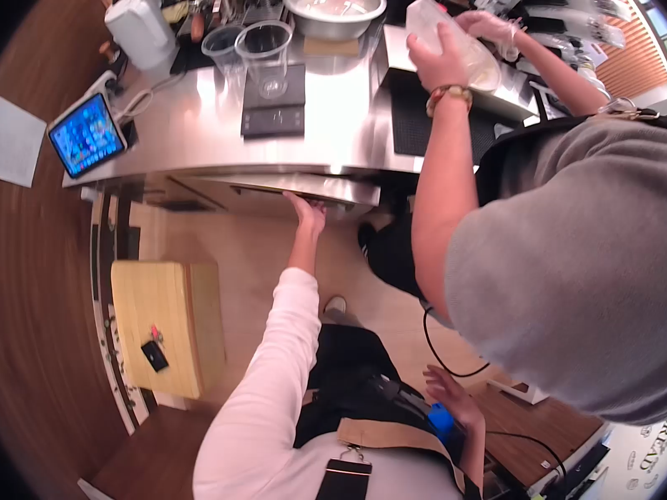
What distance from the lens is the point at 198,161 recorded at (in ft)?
3.533

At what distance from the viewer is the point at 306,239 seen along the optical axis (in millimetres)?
501

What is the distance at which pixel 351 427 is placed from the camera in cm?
23.3

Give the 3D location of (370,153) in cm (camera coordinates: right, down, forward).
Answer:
(10.4, -27.4, 68.6)

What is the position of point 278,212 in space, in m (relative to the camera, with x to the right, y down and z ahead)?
(-0.241, -0.163, 1.091)

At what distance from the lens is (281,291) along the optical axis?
1.261 ft

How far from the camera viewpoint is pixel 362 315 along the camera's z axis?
1231 mm

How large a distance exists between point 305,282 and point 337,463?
0.912 ft

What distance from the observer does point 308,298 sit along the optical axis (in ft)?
1.289

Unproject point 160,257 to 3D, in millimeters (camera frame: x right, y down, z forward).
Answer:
(-944, 40, 1168)

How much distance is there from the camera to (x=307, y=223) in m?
0.525

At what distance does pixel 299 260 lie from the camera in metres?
0.459

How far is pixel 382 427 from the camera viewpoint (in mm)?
231
